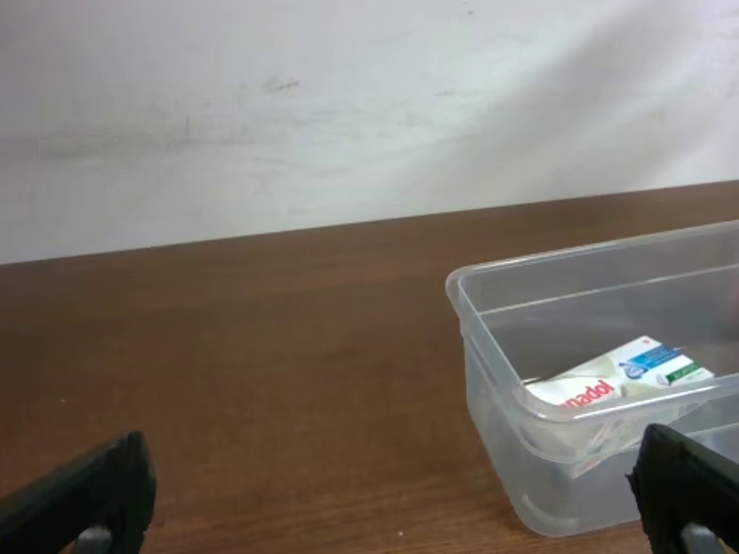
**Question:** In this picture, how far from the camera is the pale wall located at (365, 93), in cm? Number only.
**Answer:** 56

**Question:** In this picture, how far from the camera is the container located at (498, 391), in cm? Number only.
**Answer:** 22

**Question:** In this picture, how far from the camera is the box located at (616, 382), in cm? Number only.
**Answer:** 30

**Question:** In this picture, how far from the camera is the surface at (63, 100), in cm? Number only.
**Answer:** 54

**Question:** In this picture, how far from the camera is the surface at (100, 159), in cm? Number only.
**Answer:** 57

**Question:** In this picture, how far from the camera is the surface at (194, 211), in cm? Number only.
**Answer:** 61

